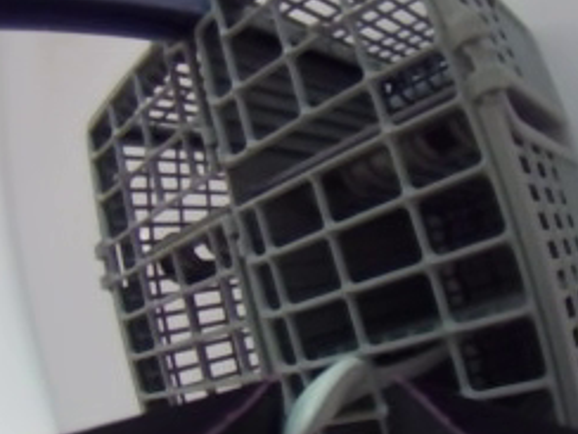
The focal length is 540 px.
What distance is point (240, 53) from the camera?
0.149 meters

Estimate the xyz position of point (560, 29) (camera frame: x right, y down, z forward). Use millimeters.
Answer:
(110, -80, 193)

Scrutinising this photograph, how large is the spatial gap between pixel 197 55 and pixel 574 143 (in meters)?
0.146

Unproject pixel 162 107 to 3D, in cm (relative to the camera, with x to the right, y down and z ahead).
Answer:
(-4.3, -3.7, 17.5)

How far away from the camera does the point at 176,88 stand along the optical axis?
16.6 centimetres

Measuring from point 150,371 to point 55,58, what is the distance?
436 millimetres

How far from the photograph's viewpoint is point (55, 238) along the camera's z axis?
494 mm

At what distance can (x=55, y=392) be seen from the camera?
1.684 ft

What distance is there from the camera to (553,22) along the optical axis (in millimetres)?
195

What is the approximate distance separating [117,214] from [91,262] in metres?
0.276

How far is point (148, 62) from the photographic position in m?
0.171

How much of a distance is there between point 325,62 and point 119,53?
31.5 centimetres

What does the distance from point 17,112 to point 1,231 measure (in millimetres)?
142

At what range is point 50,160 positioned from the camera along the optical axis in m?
0.501

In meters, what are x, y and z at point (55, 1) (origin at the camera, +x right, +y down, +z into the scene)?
(-0.062, -0.057, 0.124)

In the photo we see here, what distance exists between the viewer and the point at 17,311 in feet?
1.841

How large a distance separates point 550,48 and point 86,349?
1.430ft

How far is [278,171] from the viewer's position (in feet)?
0.477
